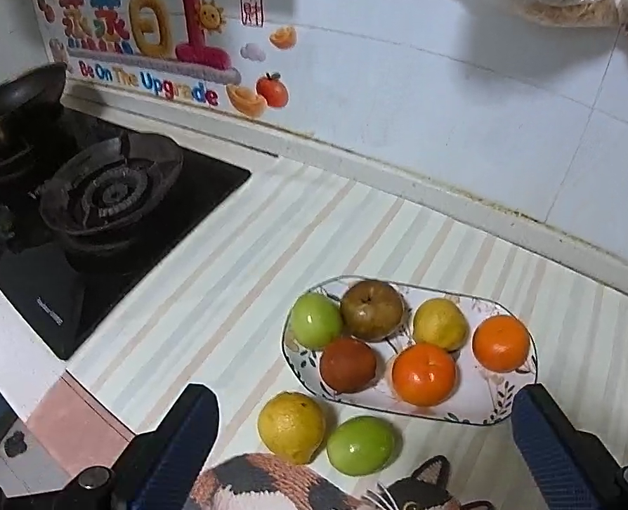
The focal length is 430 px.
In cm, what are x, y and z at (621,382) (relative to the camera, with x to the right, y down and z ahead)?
(36.7, 15.4, 40.7)

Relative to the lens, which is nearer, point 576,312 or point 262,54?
point 576,312

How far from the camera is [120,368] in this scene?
457 mm

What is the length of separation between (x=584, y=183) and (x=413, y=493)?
1.341 ft

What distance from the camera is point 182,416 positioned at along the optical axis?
9.8 cm

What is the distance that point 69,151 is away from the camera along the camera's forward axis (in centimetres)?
76.8

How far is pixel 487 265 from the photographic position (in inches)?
21.17

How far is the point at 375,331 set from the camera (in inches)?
16.93

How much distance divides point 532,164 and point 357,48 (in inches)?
10.52

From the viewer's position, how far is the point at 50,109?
73.0cm

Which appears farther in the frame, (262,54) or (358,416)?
(262,54)

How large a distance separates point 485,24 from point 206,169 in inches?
18.69

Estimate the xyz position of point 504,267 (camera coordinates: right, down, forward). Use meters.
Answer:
(0.252, 0.015, 0.534)

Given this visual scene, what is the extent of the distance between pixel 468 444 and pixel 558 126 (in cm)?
36.9

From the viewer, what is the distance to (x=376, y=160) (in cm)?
62.0

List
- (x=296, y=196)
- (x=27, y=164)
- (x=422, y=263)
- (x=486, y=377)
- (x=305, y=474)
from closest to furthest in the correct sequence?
(x=305, y=474) → (x=486, y=377) → (x=422, y=263) → (x=296, y=196) → (x=27, y=164)

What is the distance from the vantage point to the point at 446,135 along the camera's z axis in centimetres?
52.5
